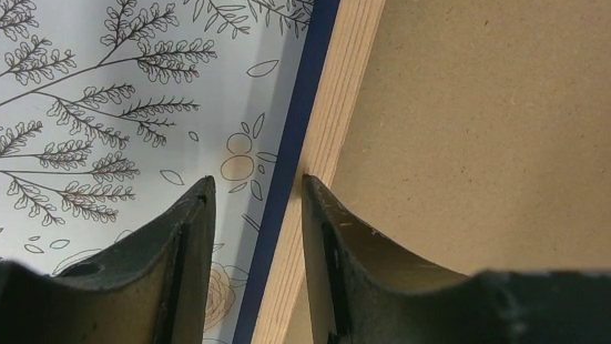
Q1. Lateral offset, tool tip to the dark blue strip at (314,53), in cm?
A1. right 1.9

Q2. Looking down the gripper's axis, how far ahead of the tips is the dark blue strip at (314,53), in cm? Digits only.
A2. 3.0

